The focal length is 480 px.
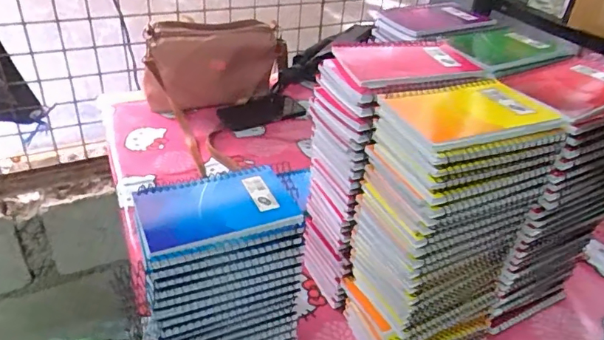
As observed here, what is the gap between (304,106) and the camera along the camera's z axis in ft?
3.197

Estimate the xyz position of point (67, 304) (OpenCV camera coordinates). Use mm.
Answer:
(-528, 304, 1081)

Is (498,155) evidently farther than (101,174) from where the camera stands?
No

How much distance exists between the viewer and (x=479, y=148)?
35.8 centimetres

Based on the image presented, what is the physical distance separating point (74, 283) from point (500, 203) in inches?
40.05

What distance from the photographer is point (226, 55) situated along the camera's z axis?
88.2 centimetres

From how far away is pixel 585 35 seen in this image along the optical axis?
97.3 centimetres

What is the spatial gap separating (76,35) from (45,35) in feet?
0.174

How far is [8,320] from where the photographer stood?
103.8 centimetres

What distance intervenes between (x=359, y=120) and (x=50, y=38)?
2.378 ft

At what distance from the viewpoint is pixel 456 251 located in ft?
1.381

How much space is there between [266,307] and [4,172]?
0.802 m

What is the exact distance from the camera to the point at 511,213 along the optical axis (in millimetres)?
430

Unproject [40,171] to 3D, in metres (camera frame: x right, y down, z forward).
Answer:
(-0.565, 0.002, 1.035)

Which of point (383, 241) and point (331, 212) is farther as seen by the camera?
point (331, 212)

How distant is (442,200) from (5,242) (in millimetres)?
969

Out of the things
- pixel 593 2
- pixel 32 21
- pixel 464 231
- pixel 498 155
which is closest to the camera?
pixel 498 155

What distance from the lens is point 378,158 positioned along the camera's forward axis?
0.422 m

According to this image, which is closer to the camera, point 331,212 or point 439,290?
point 439,290

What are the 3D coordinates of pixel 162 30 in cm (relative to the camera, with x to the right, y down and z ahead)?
(-24.9, -24.9, 86.0)

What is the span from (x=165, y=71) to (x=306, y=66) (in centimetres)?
31.2

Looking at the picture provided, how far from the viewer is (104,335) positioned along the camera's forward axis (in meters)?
1.052

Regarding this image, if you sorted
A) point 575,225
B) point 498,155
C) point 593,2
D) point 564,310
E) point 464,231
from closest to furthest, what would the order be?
point 498,155 < point 464,231 < point 575,225 < point 564,310 < point 593,2
